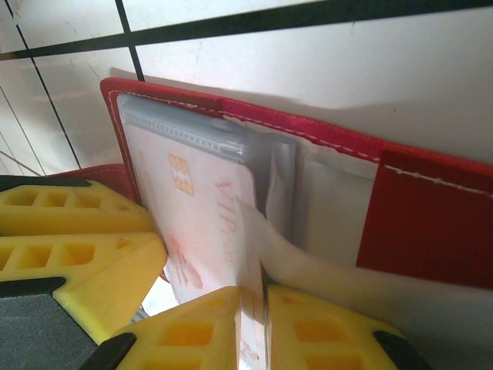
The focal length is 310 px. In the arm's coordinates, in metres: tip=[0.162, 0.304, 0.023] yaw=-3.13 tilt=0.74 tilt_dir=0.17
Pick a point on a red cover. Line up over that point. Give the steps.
Red cover: at (428, 227)
Where the gripper would land: (252, 300)
Error right in the image ≈ 0.036 m
Error up in the image ≈ 0.044 m
Image right, in the arm's axes = (cos(yaw), sin(yaw)) = (cos(-3.13), sin(-3.13)) = (-1.000, -0.012)
Image up, in the arm's axes = (-sin(yaw), cos(yaw)) = (0.012, -1.000)
Move = error right × image right + error up × image up = 0.036 × (-1.000, -0.012) + 0.044 × (0.012, -1.000) = (-0.035, -0.044) m
Goal = tip + move = (0.162, 0.304) + (-0.035, -0.044) = (0.127, 0.260) m
Length of the move = √((-0.035)² + (-0.044)²) = 0.056 m
Lined up before the move (within 0.02 m)? 0.056 ≥ 0.02, so no
